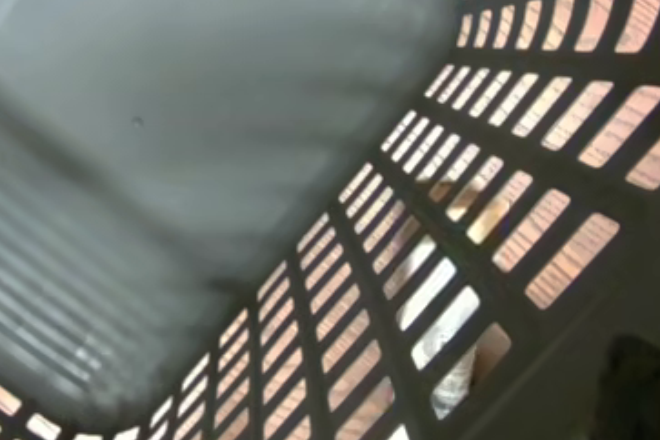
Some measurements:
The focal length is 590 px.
Laterally, the grey basket located at column 633, row 110 lies away from the gripper tips by 0.097 m to the right.
The approach-axis offset between the TCP and the grey basket located at column 633, row 110 is 0.078 m.
